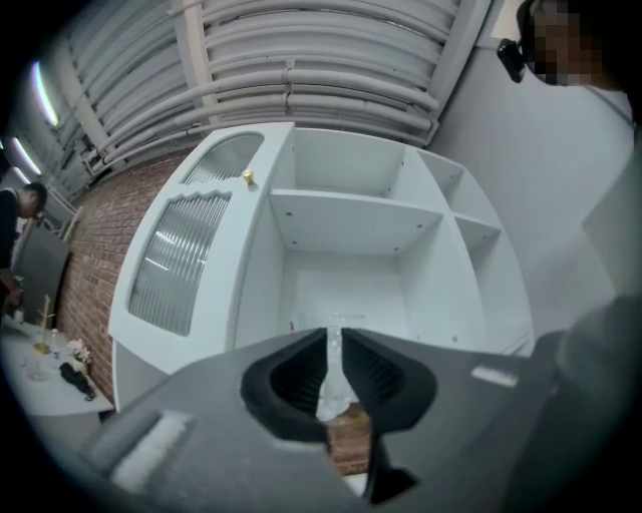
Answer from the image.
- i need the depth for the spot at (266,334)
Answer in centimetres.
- 29.3 centimetres
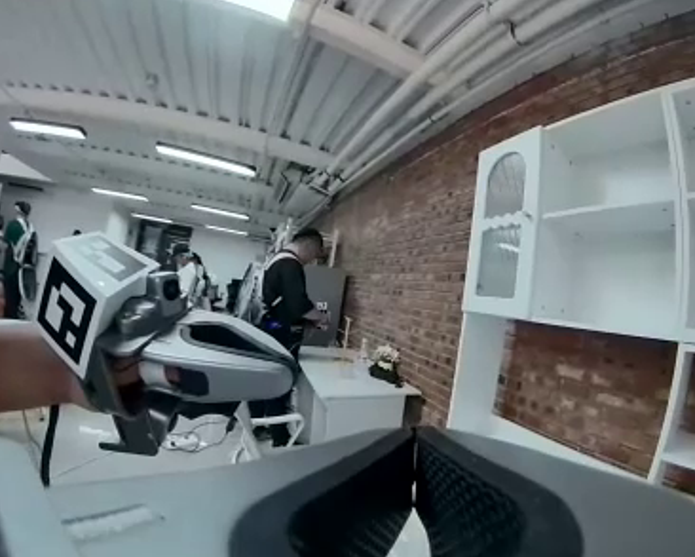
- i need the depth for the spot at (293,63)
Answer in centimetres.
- 203.0 centimetres
